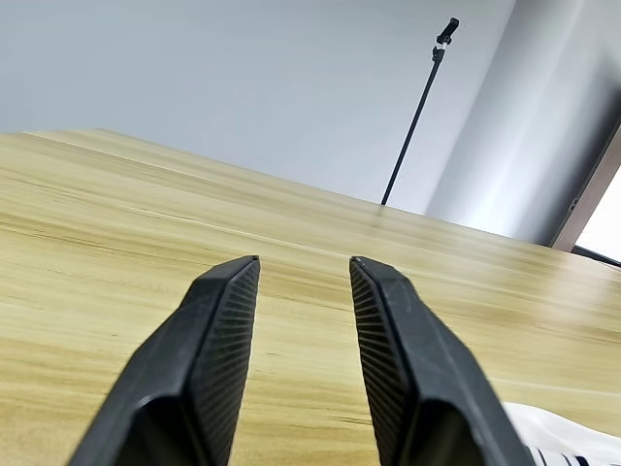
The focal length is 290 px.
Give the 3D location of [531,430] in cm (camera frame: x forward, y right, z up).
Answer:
(18.2, 13.6, -11.2)

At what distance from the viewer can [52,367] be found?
144 millimetres

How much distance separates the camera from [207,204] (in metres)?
0.444

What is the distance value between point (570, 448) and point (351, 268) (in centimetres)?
19.8

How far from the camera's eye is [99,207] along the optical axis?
1.075 ft

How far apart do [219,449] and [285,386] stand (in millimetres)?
113

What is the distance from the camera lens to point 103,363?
153 millimetres

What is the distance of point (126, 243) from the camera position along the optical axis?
270 millimetres

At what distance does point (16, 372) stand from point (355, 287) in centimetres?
16.5

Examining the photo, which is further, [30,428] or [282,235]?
[282,235]

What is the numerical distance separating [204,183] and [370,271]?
53.9 centimetres

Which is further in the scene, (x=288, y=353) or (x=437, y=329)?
(x=288, y=353)

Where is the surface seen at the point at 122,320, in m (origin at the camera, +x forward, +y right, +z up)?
(0.185, -0.119, -0.044)

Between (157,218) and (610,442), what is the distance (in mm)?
438

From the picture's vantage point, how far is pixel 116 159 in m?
0.537

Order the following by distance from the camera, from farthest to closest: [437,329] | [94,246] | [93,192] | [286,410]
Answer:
[93,192] → [94,246] → [286,410] → [437,329]

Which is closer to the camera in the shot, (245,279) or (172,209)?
(245,279)

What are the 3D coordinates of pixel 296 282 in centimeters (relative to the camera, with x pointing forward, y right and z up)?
(28.8, -1.6, -3.3)

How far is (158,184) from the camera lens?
1.521ft

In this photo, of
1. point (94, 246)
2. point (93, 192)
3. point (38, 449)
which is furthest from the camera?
point (93, 192)

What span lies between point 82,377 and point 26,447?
0.037 m

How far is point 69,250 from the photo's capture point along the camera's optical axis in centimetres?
23.7

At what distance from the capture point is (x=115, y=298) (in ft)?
0.659
